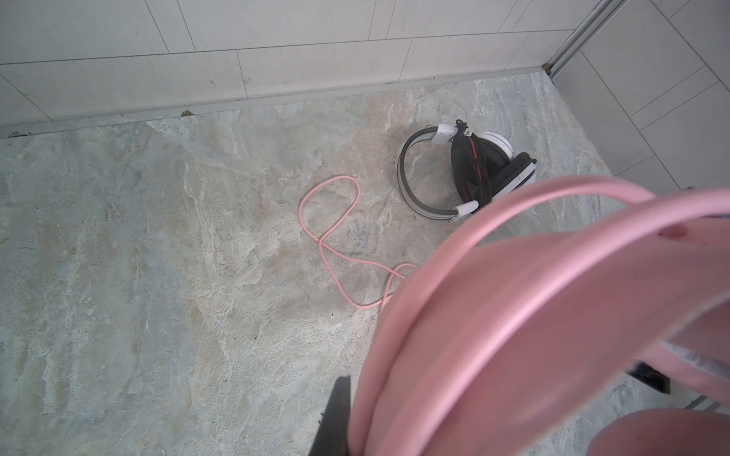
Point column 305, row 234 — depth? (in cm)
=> 41.3
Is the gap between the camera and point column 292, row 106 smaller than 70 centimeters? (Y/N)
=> Y
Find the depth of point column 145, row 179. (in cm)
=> 39.6
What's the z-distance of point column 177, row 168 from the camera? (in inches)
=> 16.2
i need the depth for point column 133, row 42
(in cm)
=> 36.6
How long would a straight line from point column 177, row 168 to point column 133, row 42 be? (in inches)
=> 6.6
